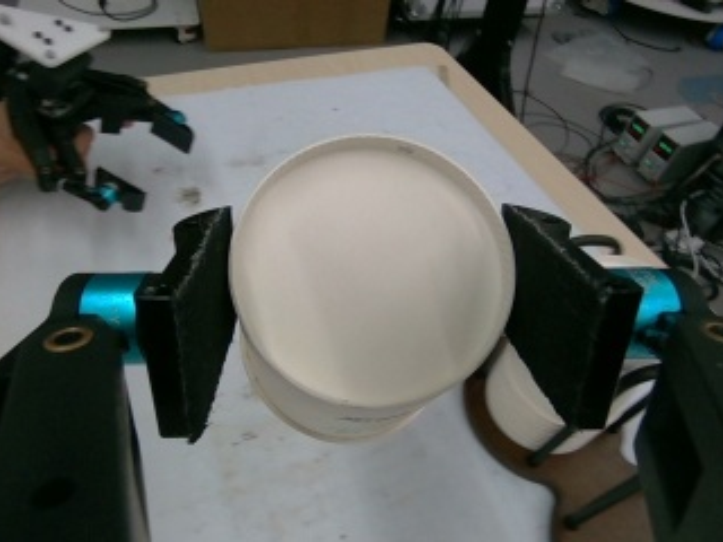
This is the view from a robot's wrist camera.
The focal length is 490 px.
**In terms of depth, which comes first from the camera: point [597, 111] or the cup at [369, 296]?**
cup at [369, 296]

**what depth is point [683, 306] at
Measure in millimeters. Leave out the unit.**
88

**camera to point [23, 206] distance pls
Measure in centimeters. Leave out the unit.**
41.5

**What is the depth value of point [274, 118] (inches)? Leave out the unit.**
21.3

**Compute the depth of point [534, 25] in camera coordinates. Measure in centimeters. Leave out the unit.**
238.2

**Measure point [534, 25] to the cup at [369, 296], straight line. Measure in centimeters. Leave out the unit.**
269.2

